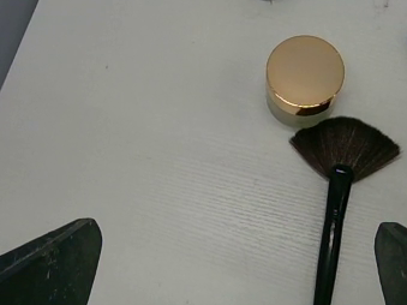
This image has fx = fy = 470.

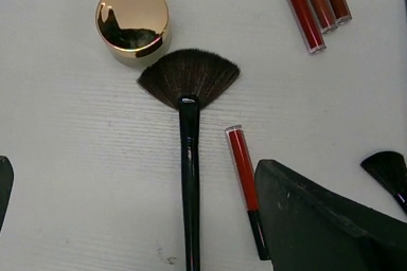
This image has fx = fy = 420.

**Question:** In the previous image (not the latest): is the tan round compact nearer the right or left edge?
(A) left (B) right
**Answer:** (B) right

